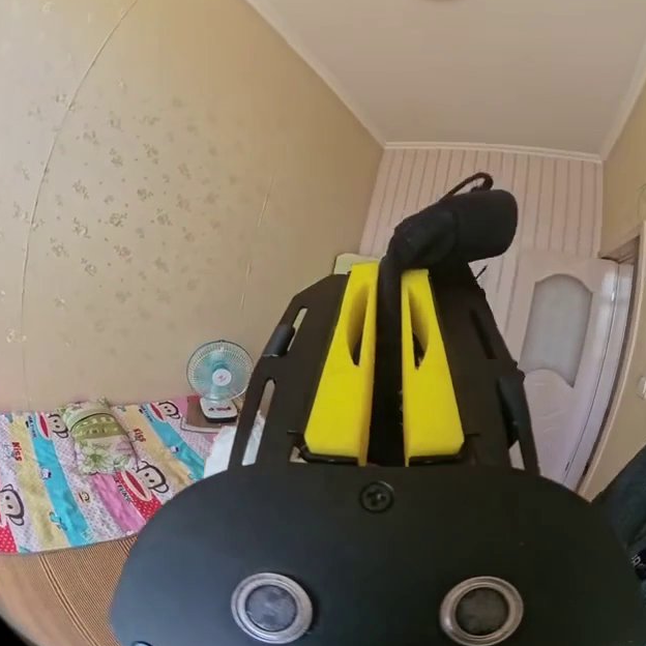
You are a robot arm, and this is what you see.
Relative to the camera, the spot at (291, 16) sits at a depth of 1.0 meters.
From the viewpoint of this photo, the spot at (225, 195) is 1.4 meters away.
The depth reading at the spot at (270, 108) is 1.4 meters.
